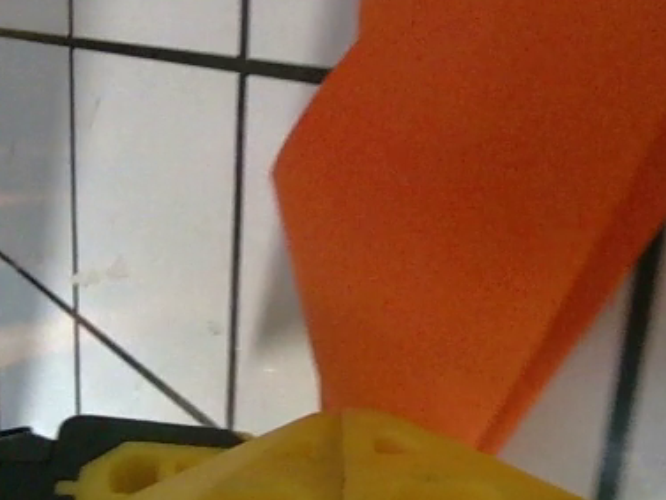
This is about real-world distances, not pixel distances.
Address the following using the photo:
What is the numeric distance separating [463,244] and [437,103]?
2.4 cm

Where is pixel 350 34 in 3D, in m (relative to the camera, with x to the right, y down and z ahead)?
(0.004, -0.043, 0.135)

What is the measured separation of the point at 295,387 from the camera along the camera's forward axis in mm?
167

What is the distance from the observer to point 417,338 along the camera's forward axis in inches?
5.09

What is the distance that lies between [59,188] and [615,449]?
0.699ft

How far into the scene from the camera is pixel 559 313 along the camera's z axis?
10.8 cm

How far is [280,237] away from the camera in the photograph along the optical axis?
0.532 ft

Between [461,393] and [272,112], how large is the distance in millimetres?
74

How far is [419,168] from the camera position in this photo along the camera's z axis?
0.405 feet

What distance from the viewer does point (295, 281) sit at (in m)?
0.160

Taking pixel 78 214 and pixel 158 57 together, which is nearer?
pixel 158 57

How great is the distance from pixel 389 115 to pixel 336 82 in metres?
0.017

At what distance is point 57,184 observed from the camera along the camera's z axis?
0.844ft

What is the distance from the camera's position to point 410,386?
133mm

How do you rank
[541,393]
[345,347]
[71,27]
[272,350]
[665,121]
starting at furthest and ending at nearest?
[71,27], [272,350], [345,347], [541,393], [665,121]

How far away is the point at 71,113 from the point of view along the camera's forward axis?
0.239 m

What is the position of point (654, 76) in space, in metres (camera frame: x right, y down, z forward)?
(0.042, -0.023, 0.090)

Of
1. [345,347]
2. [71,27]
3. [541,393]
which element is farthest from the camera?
[71,27]

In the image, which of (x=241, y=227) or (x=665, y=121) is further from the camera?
(x=241, y=227)

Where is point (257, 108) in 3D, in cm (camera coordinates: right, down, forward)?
(-1.8, -3.3, 16.1)

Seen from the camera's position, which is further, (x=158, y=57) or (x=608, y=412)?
(x=158, y=57)

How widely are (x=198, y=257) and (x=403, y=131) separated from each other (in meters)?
0.085
